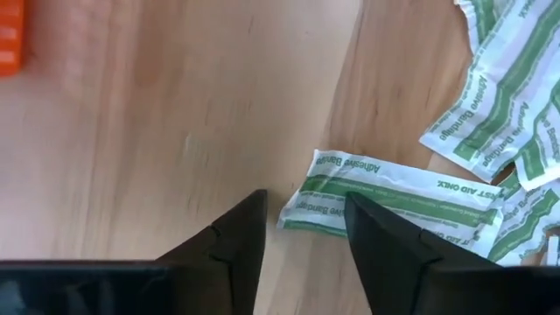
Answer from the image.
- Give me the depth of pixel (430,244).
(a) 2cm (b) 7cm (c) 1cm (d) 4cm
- b
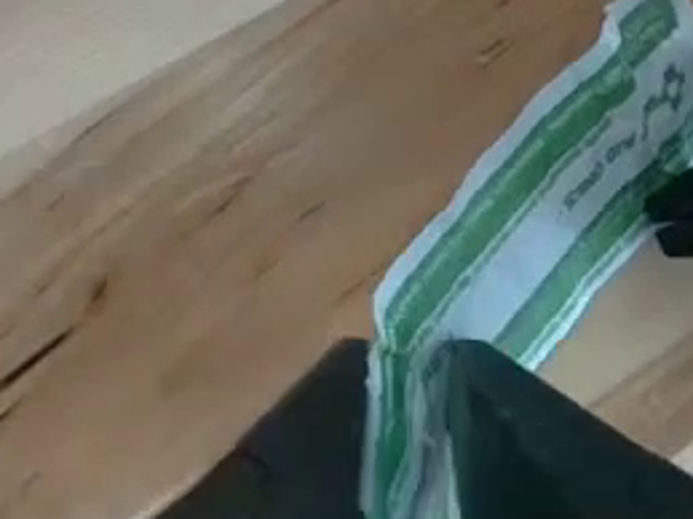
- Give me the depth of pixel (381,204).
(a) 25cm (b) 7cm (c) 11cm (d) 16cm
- c
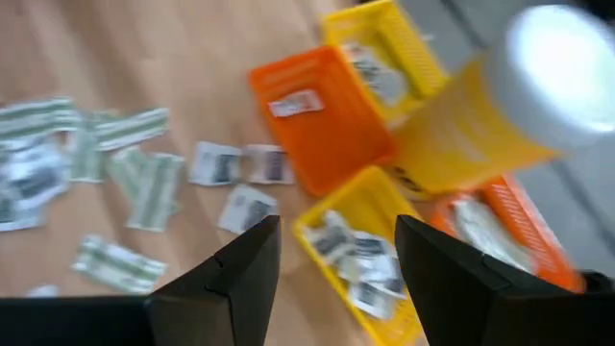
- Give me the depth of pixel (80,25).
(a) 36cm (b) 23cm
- a
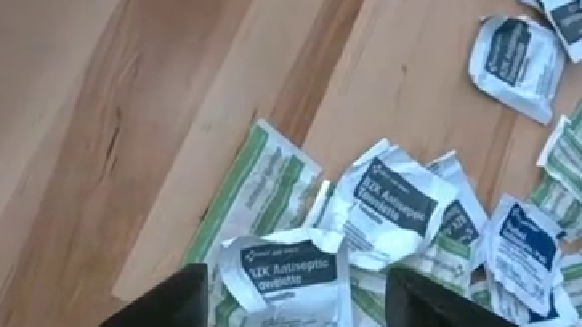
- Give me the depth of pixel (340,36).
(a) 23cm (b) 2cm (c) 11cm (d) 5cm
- a
